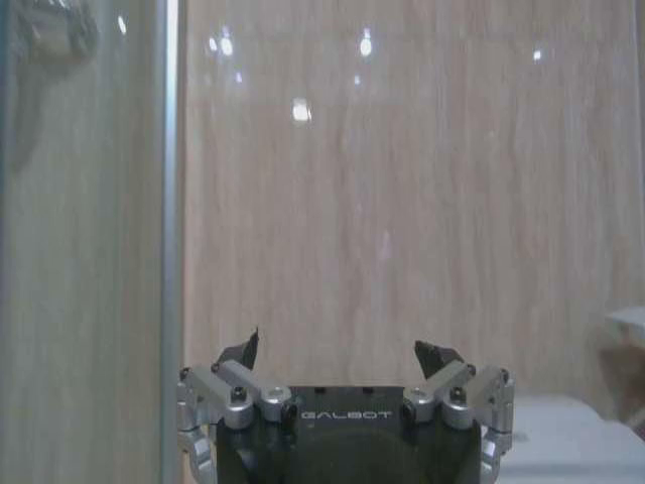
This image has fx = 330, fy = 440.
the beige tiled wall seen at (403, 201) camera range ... 741 millimetres.
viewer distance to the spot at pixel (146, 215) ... 680 millimetres.
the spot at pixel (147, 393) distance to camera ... 640 millimetres.
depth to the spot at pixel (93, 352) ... 672 millimetres.
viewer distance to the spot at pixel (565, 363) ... 710 millimetres.
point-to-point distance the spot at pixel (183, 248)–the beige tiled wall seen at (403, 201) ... 493 millimetres.
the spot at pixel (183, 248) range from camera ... 711 millimetres.
